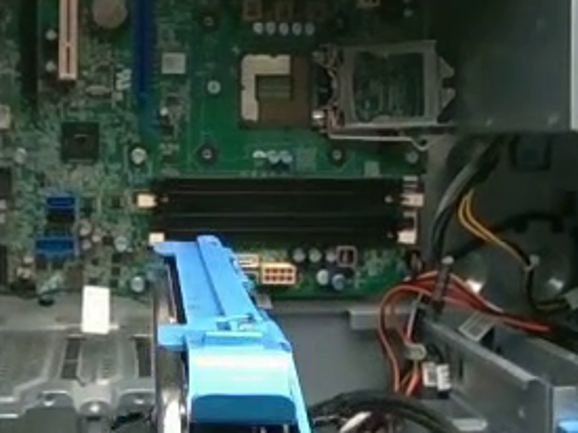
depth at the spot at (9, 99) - 44.3 centimeters
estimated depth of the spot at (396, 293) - 48.6 centimeters
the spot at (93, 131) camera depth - 45.3 centimeters
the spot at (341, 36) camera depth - 47.8 centimeters
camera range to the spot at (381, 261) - 49.6 centimeters
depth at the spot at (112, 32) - 45.1 centimeters
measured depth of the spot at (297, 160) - 48.0 centimeters
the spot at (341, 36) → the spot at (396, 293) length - 14.8 centimeters
